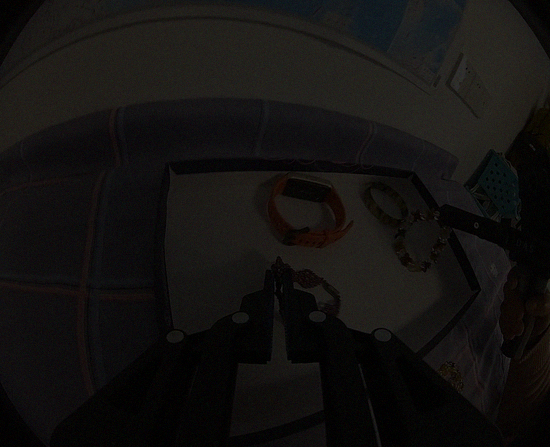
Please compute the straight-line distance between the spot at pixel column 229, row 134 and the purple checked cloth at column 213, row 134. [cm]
Approximately 1.7 centimetres.

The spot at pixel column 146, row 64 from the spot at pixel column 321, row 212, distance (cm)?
Approximately 23.4 centimetres.

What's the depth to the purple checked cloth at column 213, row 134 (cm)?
Approximately 20.9 centimetres.

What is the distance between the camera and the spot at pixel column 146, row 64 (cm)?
Approximately 13.8 centimetres.

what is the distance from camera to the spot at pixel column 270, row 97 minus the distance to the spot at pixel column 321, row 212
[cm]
Approximately 3.1 centimetres.

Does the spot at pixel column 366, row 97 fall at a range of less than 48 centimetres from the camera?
Yes.

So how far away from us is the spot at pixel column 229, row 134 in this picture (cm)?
Approximately 21.6 centimetres.

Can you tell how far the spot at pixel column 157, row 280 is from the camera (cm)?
Approximately 9.5 centimetres.

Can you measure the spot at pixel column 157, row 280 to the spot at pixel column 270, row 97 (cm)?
Approximately 22.4 centimetres.

